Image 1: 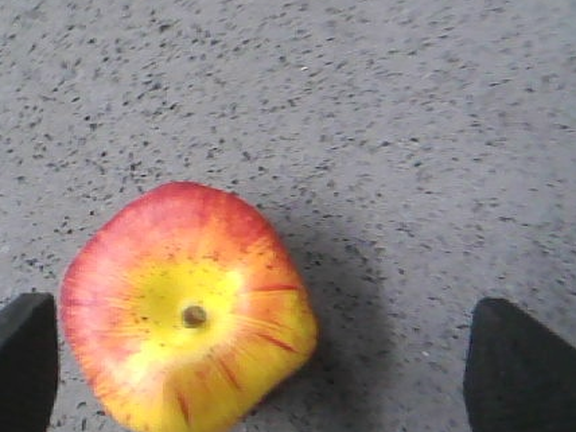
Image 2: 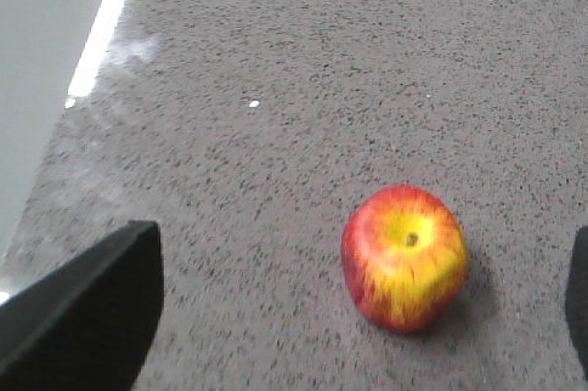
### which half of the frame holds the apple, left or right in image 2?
right

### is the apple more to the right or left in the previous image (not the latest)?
left

